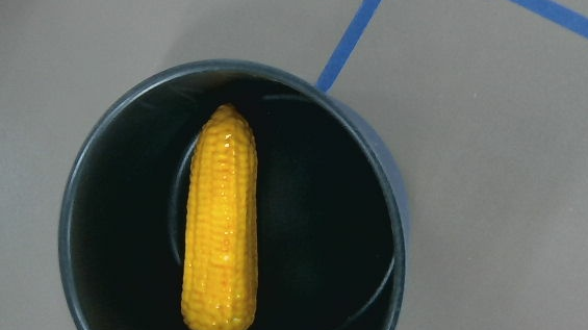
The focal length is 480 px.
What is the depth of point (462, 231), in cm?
27.9
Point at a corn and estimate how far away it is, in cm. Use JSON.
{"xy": [219, 301], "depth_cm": 26.7}
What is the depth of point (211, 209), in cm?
27.1
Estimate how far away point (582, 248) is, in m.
0.26
